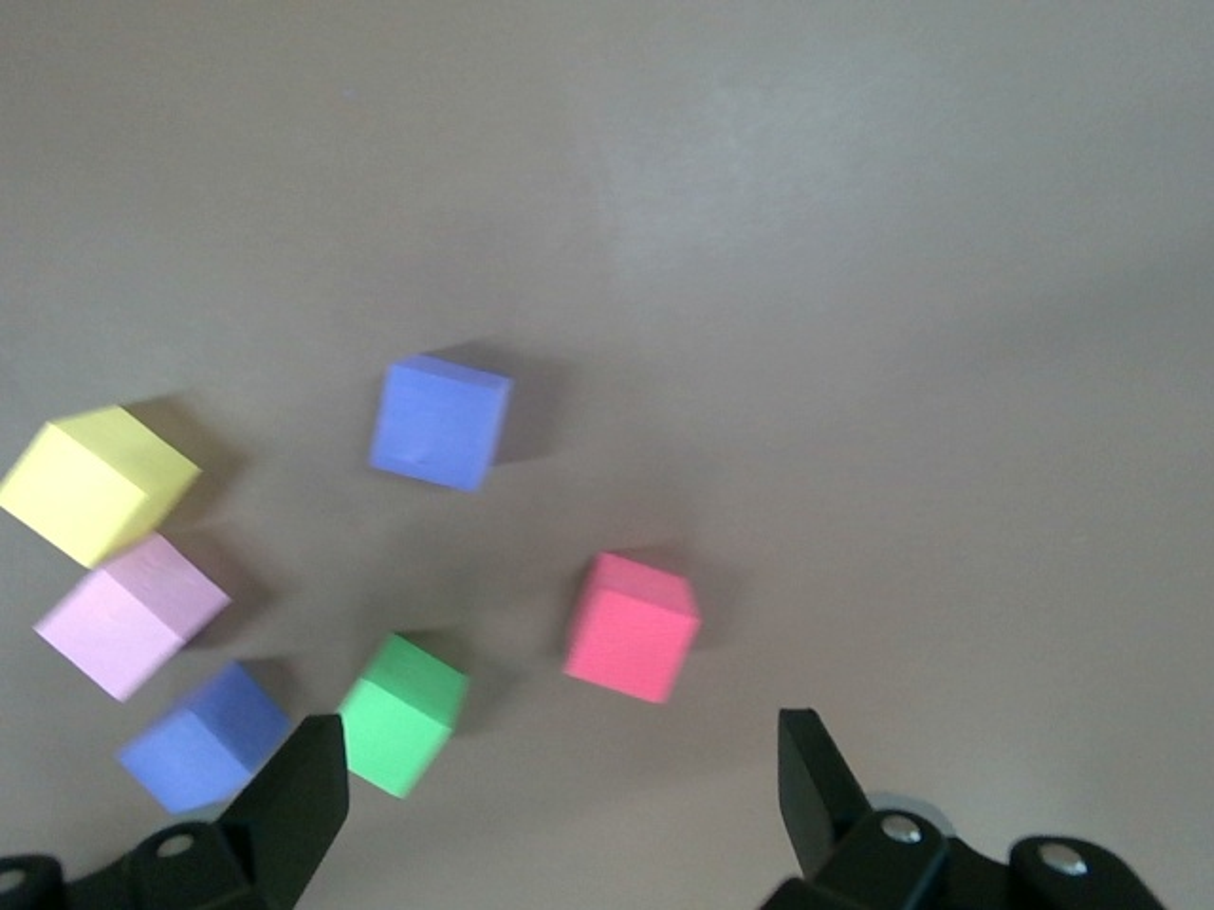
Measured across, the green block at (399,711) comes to 64 mm.
